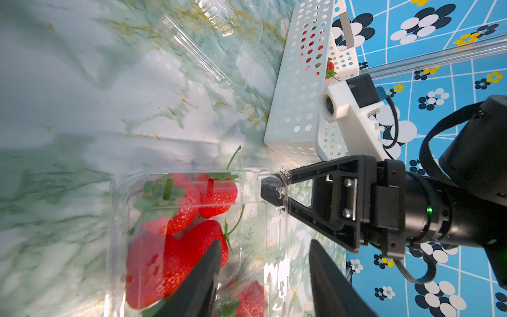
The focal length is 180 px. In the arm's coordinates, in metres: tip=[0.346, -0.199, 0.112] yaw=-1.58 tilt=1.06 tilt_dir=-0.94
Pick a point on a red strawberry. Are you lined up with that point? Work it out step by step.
Red strawberry: pixel (159, 266)
Spot straight below the gripper: (188, 224)
Error right in the image ≈ -0.022 m
Error up in the image ≈ -0.018 m
Image right, in the arm's axes = (cos(yaw), sin(yaw)) = (cos(-1.58), sin(-1.58)) = (-0.009, -1.000)
Image up, in the arm's axes = (-sin(yaw), cos(yaw)) = (1.000, -0.009)
Move = error right * image right + error up * image up = -0.022 * (-0.009, -1.000) + (-0.018) * (1.000, -0.009) = (-0.018, 0.022) m
New position = tip + move = (0.346, -0.199) + (-0.018, 0.022) = (0.328, -0.177) m
Distance to move = sqrt((-0.018)^2 + 0.022^2) = 0.028 m
Lined up (within 0.02 m)? 0.028 >= 0.02, so no
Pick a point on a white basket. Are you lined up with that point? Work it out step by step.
White basket: pixel (307, 140)
Spot straight below the gripper: (188, 224)
Error right in the image ≈ 0.114 m
Error up in the image ≈ 0.068 m
Image right, in the arm's axes = (cos(yaw), sin(yaw)) = (cos(-1.58), sin(-1.58)) = (-0.009, -1.000)
Image up, in the arm's axes = (-sin(yaw), cos(yaw)) = (1.000, -0.009)
Move = error right * image right + error up * image up = 0.114 * (-0.009, -1.000) + 0.068 * (1.000, -0.009) = (0.067, -0.115) m
New position = tip + move = (0.346, -0.199) + (0.067, -0.115) = (0.413, -0.314) m
Distance to move = sqrt(0.067^2 + (-0.115)^2) = 0.133 m
Lined up (within 0.02 m)? 0.133 >= 0.02, so no
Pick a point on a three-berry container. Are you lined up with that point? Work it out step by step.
Three-berry container: pixel (178, 209)
Spot straight below the gripper: (188, 224)
Error right in the image ≈ -0.010 m
Error up in the image ≈ 0.013 m
Image right, in the arm's axes = (cos(yaw), sin(yaw)) = (cos(-1.58), sin(-1.58)) = (-0.009, -1.000)
Image up, in the arm's axes = (-sin(yaw), cos(yaw)) = (1.000, -0.009)
Move = error right * image right + error up * image up = -0.010 * (-0.009, -1.000) + 0.013 * (1.000, -0.009) = (0.013, 0.010) m
New position = tip + move = (0.346, -0.199) + (0.013, 0.010) = (0.359, -0.189) m
Distance to move = sqrt(0.013^2 + 0.010^2) = 0.016 m
Lined up (within 0.02 m)? 0.016 < 0.02, so yes
